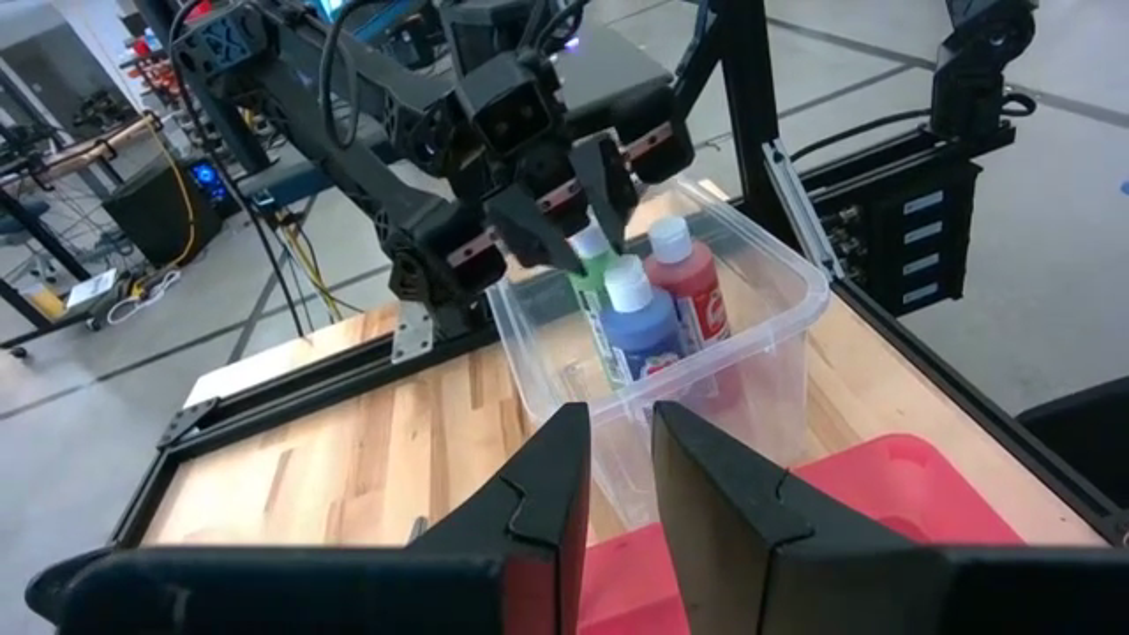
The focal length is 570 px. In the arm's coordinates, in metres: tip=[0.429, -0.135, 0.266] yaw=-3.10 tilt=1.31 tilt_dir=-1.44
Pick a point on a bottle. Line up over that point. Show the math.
Bottle: at (641, 318)
Going straight down, the gripper lands: below the image
Gap right in the image ≈ -0.007 m
Gap up in the image ≈ 0.215 m
Image right, in the arm's axes = (cos(yaw), sin(yaw)) = (cos(-3.10), sin(-3.10)) = (-0.999, -0.042)
Image up, in the arm's axes = (-sin(yaw), cos(yaw)) = (0.042, -0.999)
Move = gap right × image right + gap up × image up = -0.007 × (-0.999, -0.042) + 0.215 × (0.042, -0.999) = (0.016, -0.214) m
New position = tip + move = (0.429, -0.135) + (0.016, -0.214) = (0.445, -0.349) m
Length of the move = √(0.016² + (-0.214)²) = 0.215 m
Lined up already (within 0.02 m)? 0.215 ≥ 0.02, so no
